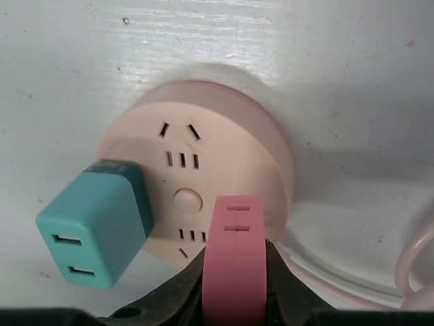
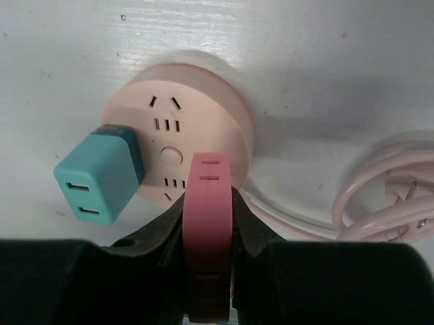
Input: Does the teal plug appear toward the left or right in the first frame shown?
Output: left
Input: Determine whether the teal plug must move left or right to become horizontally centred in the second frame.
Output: right
